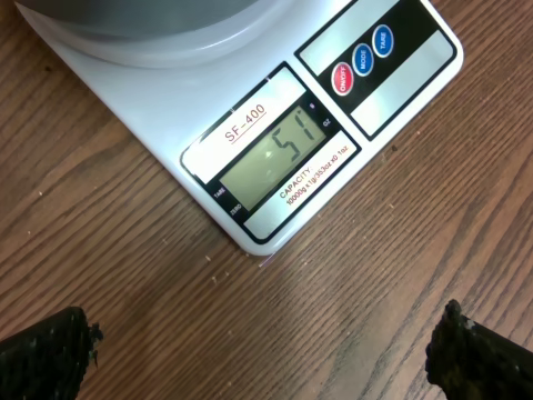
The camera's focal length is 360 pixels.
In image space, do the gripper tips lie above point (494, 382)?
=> Yes.
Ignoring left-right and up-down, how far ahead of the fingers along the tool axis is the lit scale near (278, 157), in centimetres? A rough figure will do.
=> 9 centimetres.
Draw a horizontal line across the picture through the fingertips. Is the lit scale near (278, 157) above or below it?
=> Above.
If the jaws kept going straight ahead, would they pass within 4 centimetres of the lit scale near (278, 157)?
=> Yes.
